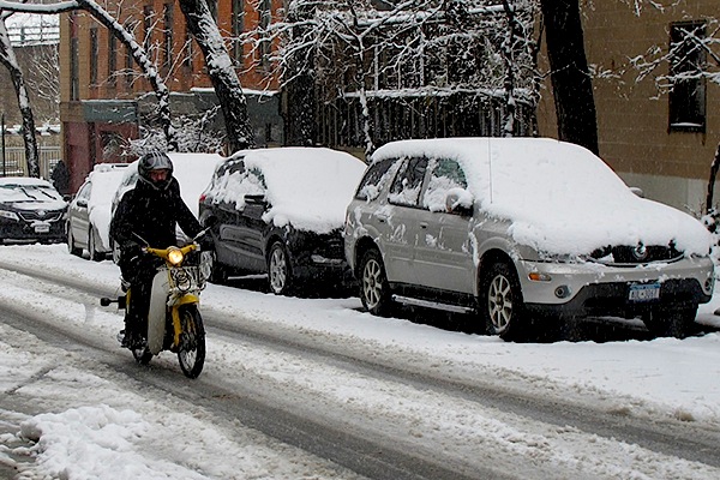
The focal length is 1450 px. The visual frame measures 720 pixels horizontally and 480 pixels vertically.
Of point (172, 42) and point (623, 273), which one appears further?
point (172, 42)

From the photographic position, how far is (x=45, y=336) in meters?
13.7

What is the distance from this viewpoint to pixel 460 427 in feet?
29.1

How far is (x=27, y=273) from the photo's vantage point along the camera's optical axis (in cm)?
2214

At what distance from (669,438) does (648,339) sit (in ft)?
16.1

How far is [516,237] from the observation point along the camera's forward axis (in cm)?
1279

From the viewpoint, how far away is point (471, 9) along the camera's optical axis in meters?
23.6

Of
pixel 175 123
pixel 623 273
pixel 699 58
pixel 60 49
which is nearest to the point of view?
pixel 623 273

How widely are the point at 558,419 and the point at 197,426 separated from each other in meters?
2.26

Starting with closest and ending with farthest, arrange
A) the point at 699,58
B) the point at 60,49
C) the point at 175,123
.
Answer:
the point at 699,58 → the point at 175,123 → the point at 60,49

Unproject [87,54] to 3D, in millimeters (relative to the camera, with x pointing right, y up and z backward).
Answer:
(-10116, 6870, -53875)

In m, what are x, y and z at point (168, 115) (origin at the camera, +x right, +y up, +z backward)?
(-4.38, 2.84, -33.28)

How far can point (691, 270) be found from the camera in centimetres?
1298

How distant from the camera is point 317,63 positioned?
32.3 metres

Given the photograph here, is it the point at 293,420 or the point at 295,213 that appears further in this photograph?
the point at 295,213

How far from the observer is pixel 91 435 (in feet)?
28.0

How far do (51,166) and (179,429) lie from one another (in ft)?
177

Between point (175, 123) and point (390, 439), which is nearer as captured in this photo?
point (390, 439)

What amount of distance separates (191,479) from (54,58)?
225 ft

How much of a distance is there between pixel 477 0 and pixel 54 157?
143 ft

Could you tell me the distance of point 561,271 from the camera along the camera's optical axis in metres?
12.5

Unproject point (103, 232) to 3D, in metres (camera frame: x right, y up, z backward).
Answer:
(-4.47, 0.14, -25.36)

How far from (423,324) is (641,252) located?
2806 millimetres
